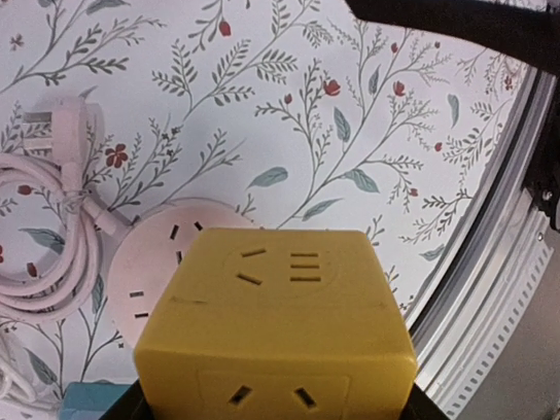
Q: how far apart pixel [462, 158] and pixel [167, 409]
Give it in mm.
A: 282
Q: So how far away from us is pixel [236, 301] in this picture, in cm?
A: 7.7
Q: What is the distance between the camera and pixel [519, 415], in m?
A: 0.374
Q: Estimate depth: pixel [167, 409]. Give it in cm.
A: 6.7
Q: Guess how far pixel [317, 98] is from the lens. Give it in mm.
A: 221
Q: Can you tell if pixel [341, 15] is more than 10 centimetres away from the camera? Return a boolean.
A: true
